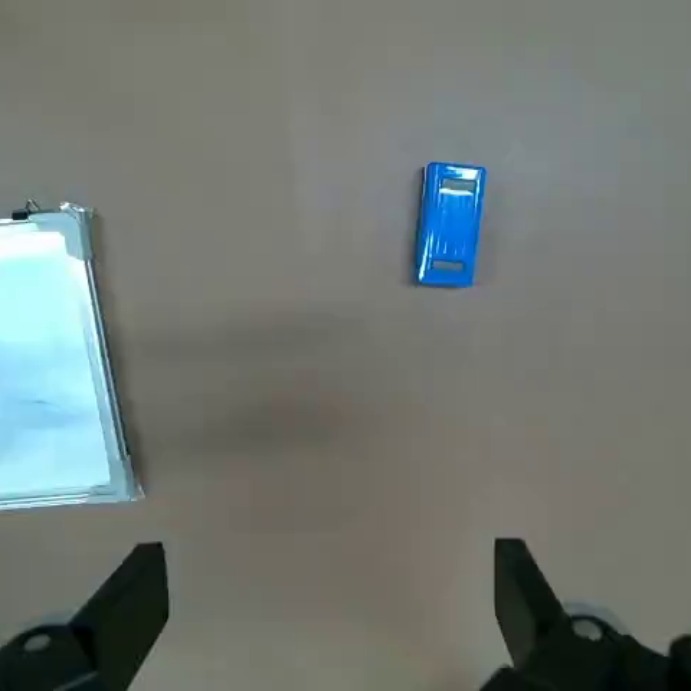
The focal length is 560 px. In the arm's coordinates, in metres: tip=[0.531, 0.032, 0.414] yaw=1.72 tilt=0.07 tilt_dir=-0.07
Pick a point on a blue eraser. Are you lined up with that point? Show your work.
Blue eraser: pixel (455, 186)
Spot straight below the gripper: (364, 329)
Offset right in the image ≈ 0.083 m
Offset up in the image ≈ 0.134 m
Image right, in the arm's axes = (cos(yaw), sin(yaw)) = (cos(1.72), sin(1.72)) = (-0.149, 0.989)
Image up, in the arm's axes = (-sin(yaw), cos(yaw)) = (-0.989, -0.149)
Move = offset right * image right + offset up * image up = 0.083 * (-0.149, 0.989) + 0.134 * (-0.989, -0.149) = (-0.145, 0.062) m
New position = tip + move = (0.531, 0.032) + (-0.145, 0.062) = (0.386, 0.094) m
Distance to move = sqrt((-0.145)^2 + 0.062^2) = 0.158 m
Lined up (within 0.02 m)? 0.158 >= 0.02, so no
